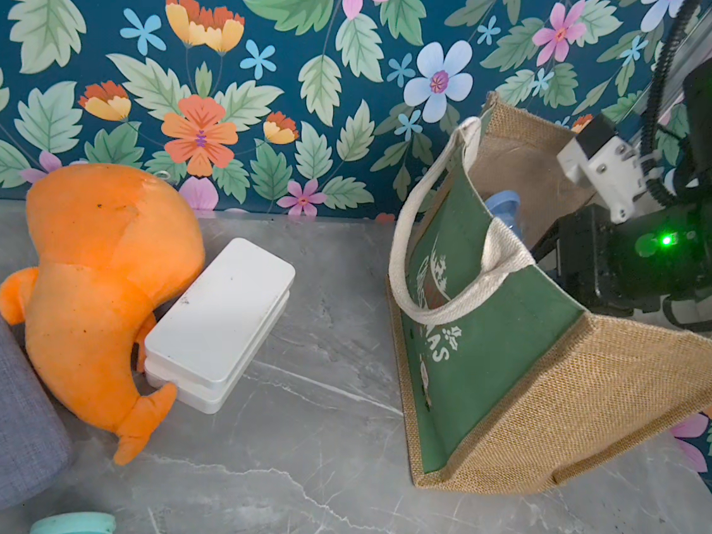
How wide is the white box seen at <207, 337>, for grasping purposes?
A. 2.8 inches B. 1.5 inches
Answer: A
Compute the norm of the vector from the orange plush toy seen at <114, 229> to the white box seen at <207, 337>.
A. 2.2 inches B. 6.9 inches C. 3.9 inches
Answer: C
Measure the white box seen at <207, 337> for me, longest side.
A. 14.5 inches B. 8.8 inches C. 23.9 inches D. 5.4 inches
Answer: D
